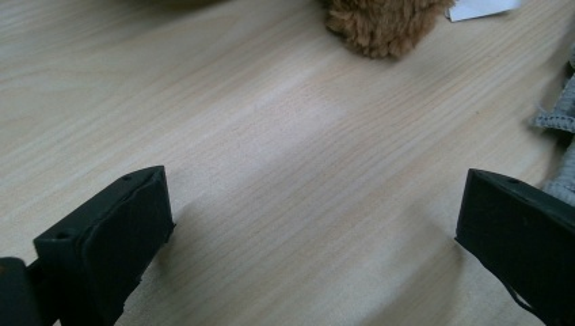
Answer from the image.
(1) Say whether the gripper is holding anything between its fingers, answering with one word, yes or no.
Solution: No
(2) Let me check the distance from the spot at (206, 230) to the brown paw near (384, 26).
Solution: 10 centimetres.
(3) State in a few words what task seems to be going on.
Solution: Possibly reaching for a plush toy
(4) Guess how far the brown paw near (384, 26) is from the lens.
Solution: 12 centimetres.
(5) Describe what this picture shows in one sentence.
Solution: Two dark gripper fingers are open above a light wood-grain surface, with part of a fluffy brown object and a white tag at the top edge and some grey fabric at the right.
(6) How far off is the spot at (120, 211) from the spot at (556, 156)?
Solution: 15 centimetres.
